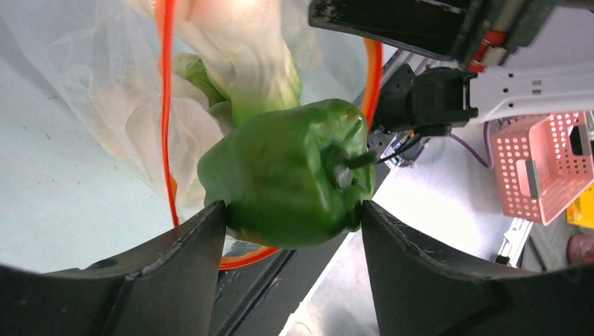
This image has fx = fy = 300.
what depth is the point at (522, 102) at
Depth: 348 mm.

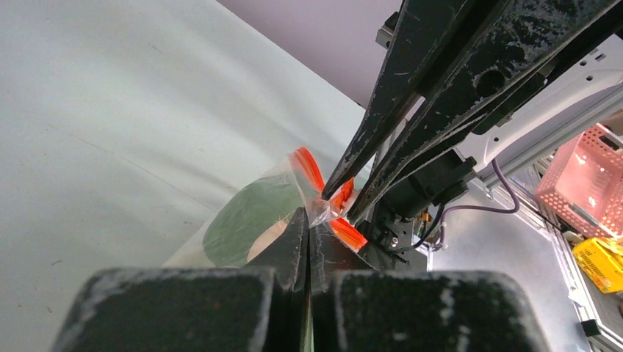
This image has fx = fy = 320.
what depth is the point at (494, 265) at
Depth: 576 mm.

